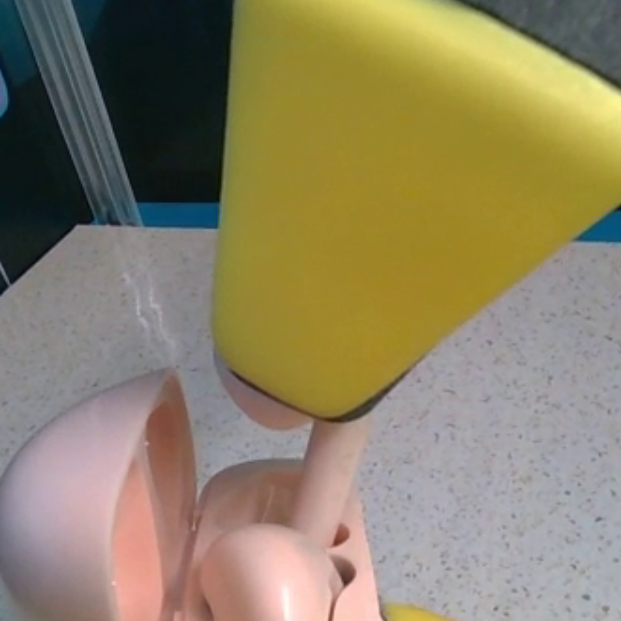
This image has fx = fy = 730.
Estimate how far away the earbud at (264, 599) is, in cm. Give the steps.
Real size ≈ 1.4 cm
Endpoints: (199, 580), (329, 618)
Apparent size = √((329 - 199)² + (618 - 580)²) = 135 px
Depth = focal length × real size / apparent size = 730 × 1.4 / 135 = 7.6 cm
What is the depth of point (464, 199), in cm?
5.2
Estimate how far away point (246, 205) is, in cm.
6.0
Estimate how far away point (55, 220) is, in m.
0.781
